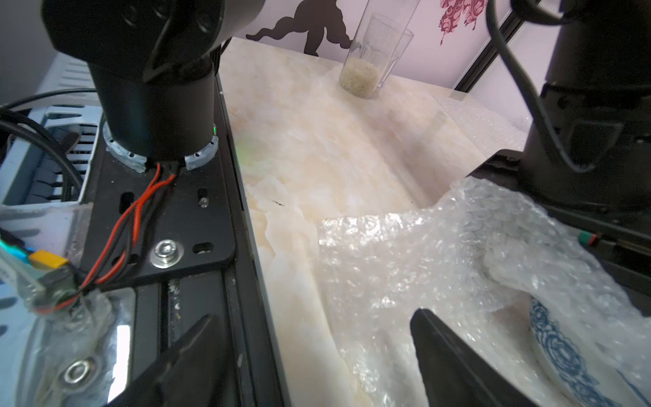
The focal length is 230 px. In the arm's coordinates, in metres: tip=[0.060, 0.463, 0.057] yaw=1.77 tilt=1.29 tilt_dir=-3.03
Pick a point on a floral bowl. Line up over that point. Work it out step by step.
Floral bowl: pixel (560, 352)
Going straight down, the gripper lands at: (294, 357)
Gap right in the picture ≈ 0.167 m
Gap up in the picture ≈ 0.010 m
Picture right, in the arm's axes = (cos(yaw), sin(yaw)) = (cos(1.77), sin(1.77)) = (-0.198, 0.980)
Picture up, in the arm's axes = (-sin(yaw), cos(yaw)) = (-0.980, -0.198)
Move = gap right · picture right + gap up · picture up = 0.167 · (-0.198, 0.980) + 0.010 · (-0.980, -0.198) = (-0.043, 0.162) m
Goal = tip + move = (0.060, 0.463) + (-0.043, 0.162) = (0.017, 0.625) m
Length of the move = √((-0.043)² + 0.162²) = 0.168 m
Lined up before the move (within 0.02 m)? 0.168 ≥ 0.02, so no
